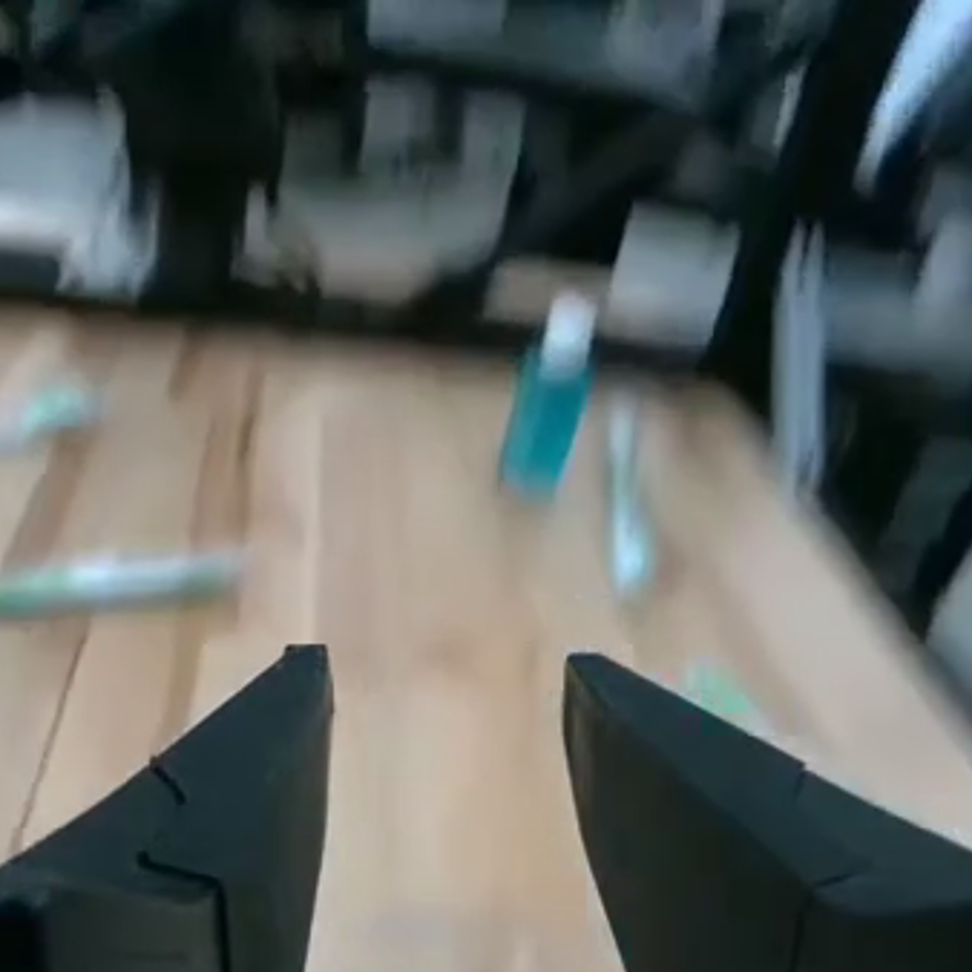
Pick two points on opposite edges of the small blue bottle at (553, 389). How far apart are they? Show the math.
Physical size ≈ 10.6 cm
Edges: (526, 498), (577, 295)
Size in the image = √((577 - 526)² + (498 - 295)²) = 209 px
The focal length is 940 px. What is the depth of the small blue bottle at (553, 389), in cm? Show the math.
Distance = focal length × physical size / size in the image = 940 × 10.6 / 209 = 47.7 cm
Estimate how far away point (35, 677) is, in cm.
33.6
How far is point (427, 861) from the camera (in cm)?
29.6
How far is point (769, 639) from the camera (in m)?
0.41
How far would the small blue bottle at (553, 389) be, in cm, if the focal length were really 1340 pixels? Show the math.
Distance = focal length × physical size / size in the image = 1340 × 10.6 / 209 = 68.0 cm
